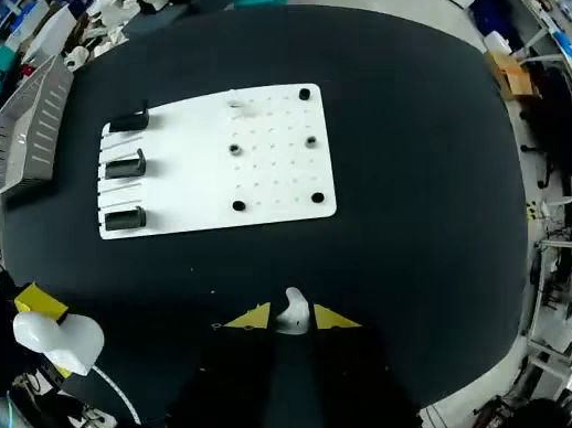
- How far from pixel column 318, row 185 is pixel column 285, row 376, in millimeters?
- I get 239 millimeters.
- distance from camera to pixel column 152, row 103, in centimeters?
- Roughly 24.9 centimeters from the viewpoint.
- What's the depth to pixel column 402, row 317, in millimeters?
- That's 248 millimeters.
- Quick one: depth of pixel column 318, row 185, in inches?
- About 9.5 inches from the camera.
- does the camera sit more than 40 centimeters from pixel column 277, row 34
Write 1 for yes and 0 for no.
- 0
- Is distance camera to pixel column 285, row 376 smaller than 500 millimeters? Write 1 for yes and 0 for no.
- 1
